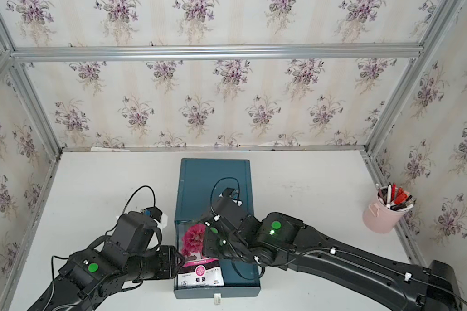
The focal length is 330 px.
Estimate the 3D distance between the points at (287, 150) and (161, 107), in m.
0.497
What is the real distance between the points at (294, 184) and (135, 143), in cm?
59.9
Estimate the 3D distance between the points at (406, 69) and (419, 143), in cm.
23.3
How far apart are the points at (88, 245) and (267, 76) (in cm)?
78.1
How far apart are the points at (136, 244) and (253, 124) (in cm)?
76.8
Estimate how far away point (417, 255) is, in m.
1.013
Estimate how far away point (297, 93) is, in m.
1.108
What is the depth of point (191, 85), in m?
1.084
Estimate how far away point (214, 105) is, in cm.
114.0
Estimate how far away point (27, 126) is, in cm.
109.1
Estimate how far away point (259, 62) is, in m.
1.021
